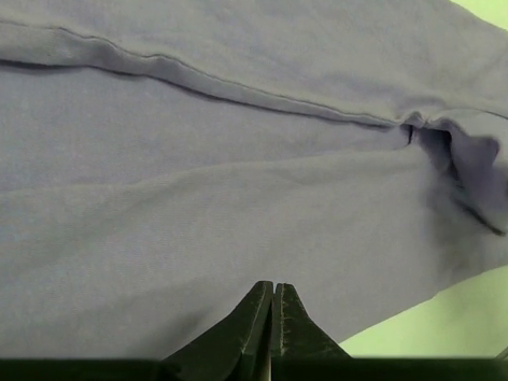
side-to-side offset of the lilac cloth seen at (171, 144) from fingertips
Give it in centimetres.
Answer: Left: 4.3 centimetres
find the forward offset of the lilac cloth from the fingertips along the tool axis
Give it in centimetres.
Answer: 5.8 centimetres
